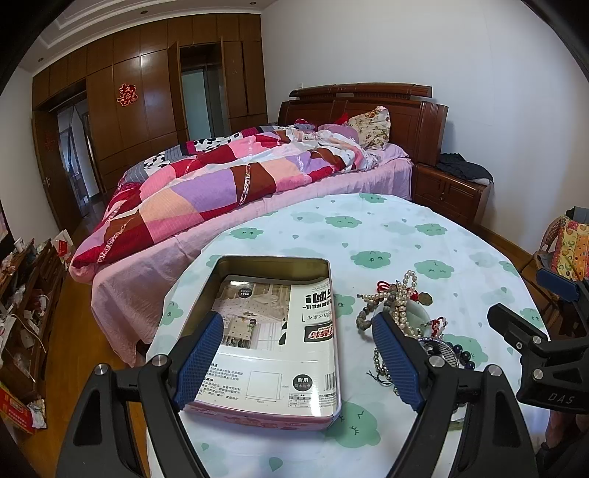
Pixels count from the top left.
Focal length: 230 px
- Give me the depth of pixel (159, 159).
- I'd estimate 1497 millimetres.
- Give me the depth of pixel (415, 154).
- I'd estimate 1376 millimetres.
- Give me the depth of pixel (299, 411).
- I'd estimate 169 millimetres.
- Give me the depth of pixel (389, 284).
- I'd estimate 302 millimetres.
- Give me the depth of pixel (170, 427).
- I'd estimate 40 millimetres.
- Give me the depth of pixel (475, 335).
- I'd estimate 207 millimetres.
